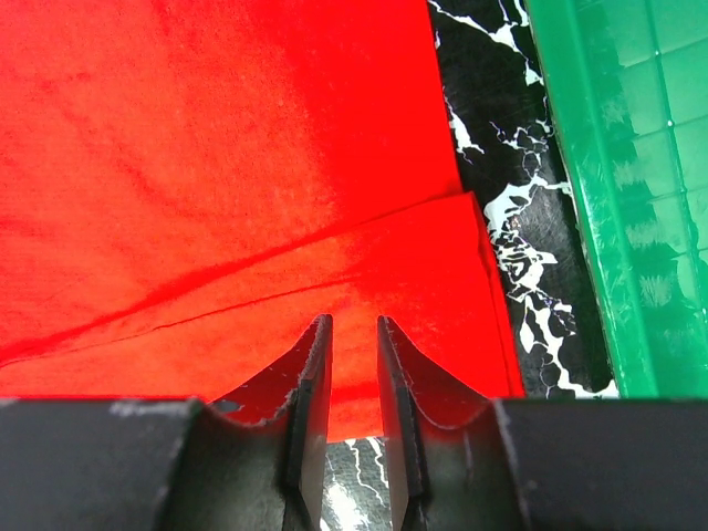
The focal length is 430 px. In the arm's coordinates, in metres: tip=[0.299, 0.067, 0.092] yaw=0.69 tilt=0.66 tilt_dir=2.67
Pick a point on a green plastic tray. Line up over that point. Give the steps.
Green plastic tray: pixel (623, 61)
Where the gripper would land: (401, 267)
Error right in the picture ~ 0.089 m
Error up in the picture ~ 0.092 m
Picture right, in the arm's axes = (cos(yaw), sin(yaw)) = (cos(0.69), sin(0.69)) = (0.771, 0.637)
Picture up, in the arm's axes = (-sin(yaw), cos(yaw)) = (-0.637, 0.771)
Move = error right * picture right + error up * picture up = 0.089 * (0.771, 0.637) + 0.092 * (-0.637, 0.771) = (0.010, 0.128) m
Goal = tip + move = (0.299, 0.067) + (0.010, 0.128) = (0.309, 0.195) m
Length of the move = sqrt(0.010**2 + 0.128**2) = 0.128 m
Lined up to begin with (within 0.02 m)? 0.128 >= 0.02, so no
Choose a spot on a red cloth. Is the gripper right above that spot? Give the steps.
Red cloth: pixel (210, 157)
Where the gripper would land: (401, 267)
Error right in the picture ~ -0.106 m
Error up in the picture ~ 0.056 m
Picture right, in the arm's axes = (cos(yaw), sin(yaw)) = (cos(0.69), sin(0.69)) = (0.771, 0.637)
Picture up, in the arm's axes = (-sin(yaw), cos(yaw)) = (-0.637, 0.771)
Move = error right * picture right + error up * picture up = -0.106 * (0.771, 0.637) + 0.056 * (-0.637, 0.771) = (-0.117, -0.024) m
Goal = tip + move = (0.299, 0.067) + (-0.117, -0.024) = (0.182, 0.043) m
Length of the move = sqrt((-0.117)**2 + (-0.024)**2) = 0.119 m
Lined up (within 0.02 m)? 0.119 >= 0.02, so no
